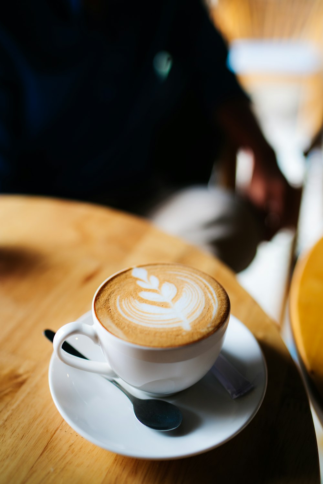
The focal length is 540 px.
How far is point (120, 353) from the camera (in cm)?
35.8
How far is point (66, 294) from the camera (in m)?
0.492
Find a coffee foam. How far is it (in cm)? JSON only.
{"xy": [162, 305], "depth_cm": 38.5}
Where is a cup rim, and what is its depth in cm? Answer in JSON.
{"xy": [159, 347], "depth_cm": 34.5}
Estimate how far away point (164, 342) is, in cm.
35.0
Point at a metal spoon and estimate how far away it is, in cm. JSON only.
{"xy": [140, 406], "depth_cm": 37.0}
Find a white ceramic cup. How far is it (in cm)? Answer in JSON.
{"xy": [143, 357], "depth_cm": 35.0}
